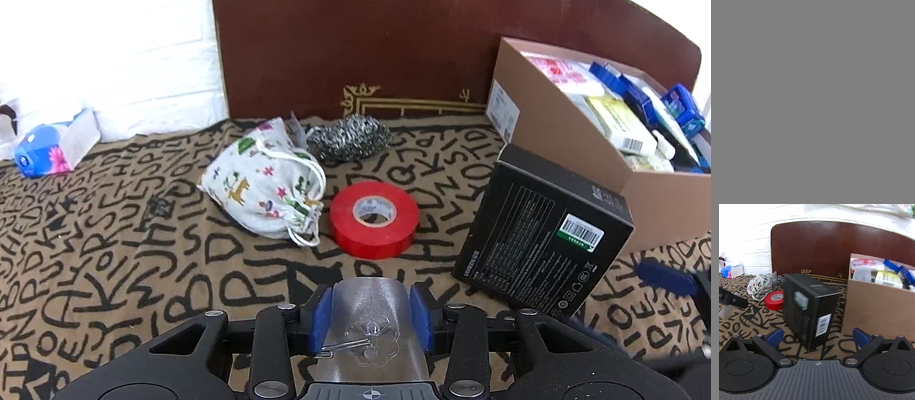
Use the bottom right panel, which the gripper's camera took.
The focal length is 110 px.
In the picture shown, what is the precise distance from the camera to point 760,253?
0.485m

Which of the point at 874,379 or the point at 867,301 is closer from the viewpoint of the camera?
the point at 874,379

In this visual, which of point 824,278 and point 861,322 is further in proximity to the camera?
point 824,278

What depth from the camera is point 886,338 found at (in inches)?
7.53

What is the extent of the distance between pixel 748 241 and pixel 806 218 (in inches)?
13.72

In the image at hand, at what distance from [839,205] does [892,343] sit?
46.4cm

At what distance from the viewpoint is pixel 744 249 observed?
0.493m

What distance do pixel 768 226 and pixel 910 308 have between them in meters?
0.594

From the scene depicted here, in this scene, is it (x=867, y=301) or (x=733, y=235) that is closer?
(x=867, y=301)

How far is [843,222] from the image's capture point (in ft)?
1.065

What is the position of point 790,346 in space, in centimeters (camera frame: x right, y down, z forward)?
(-4.7, 7.8, 18.4)

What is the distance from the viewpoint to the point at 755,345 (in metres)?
0.076

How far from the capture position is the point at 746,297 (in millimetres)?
316

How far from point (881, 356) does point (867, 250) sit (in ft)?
1.286

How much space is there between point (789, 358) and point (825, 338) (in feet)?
0.227

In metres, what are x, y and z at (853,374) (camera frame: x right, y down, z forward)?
(0.018, 0.036, 0.045)

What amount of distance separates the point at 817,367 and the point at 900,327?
195 mm

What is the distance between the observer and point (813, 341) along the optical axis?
0.170 meters

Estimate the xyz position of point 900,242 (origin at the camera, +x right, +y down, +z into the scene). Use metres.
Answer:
(0.305, -0.220, 0.287)

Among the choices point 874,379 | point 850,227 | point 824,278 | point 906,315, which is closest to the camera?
point 874,379

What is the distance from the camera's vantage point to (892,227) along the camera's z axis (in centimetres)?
29.1

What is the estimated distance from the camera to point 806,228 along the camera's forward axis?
1.211 ft

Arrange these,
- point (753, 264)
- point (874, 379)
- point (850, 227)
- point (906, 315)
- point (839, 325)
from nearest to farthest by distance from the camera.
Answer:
point (874, 379) → point (906, 315) → point (839, 325) → point (850, 227) → point (753, 264)
